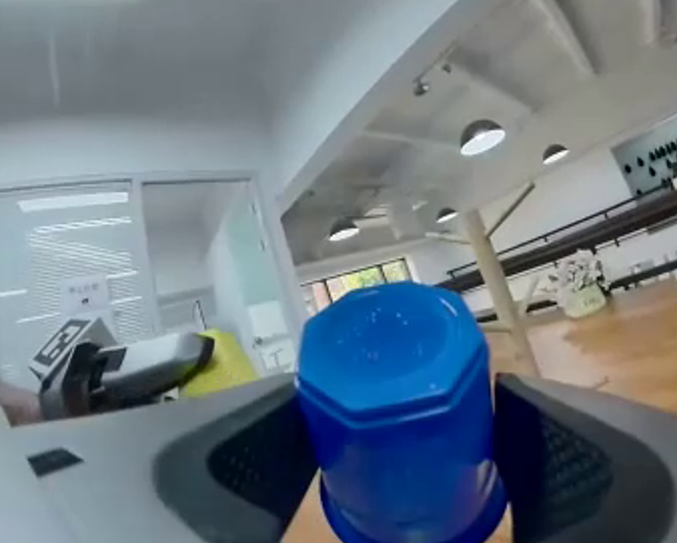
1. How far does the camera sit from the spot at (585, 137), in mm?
I'd estimate 4642 mm.
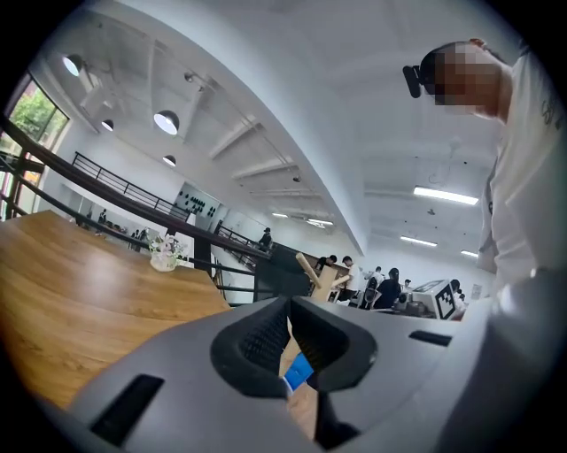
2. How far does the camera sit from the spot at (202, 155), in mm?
I'd estimate 5111 mm.
